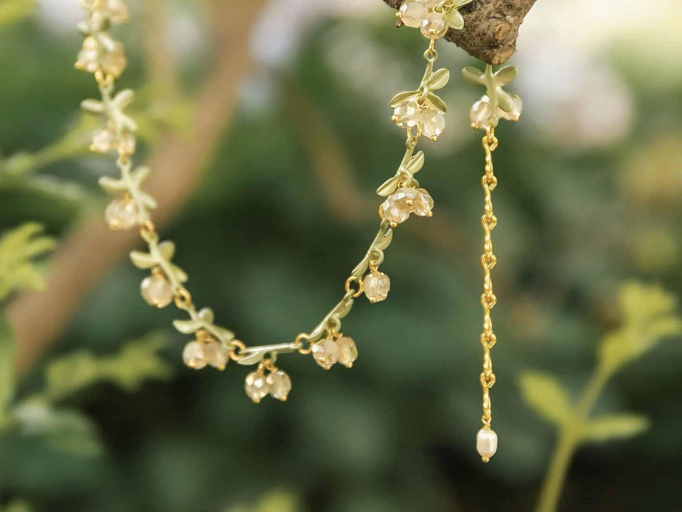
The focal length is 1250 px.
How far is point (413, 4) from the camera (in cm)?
25.7
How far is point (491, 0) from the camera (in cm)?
25.8
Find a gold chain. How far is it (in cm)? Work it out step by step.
Pixel: (489, 282)
Edges: (485, 460), (489, 125)
Span in pixels = sqrt((489 - 485)**2 + (460 - 125)**2) = 335 px
Physical span ~ 7.7 cm
Distance from the camera = focal length * physical span / span in pixels = 1250 * 7.7 / 335 = 28.7 cm
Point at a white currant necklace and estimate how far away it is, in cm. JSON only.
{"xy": [131, 178], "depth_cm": 31.2}
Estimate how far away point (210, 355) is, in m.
0.304
